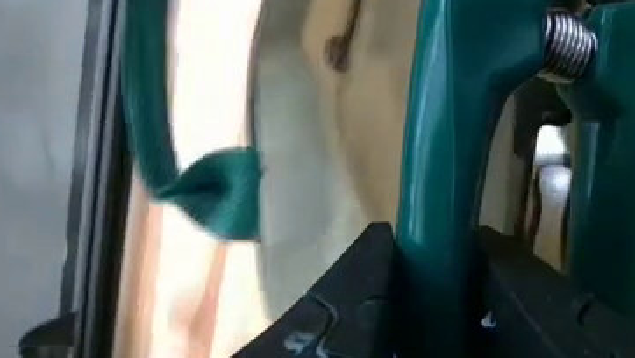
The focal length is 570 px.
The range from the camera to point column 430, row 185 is 0.09 meters.
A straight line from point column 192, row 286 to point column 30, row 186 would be 2.38 meters long.
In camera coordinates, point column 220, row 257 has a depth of 0.41 meters.
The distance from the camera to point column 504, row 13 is 0.09 meters.
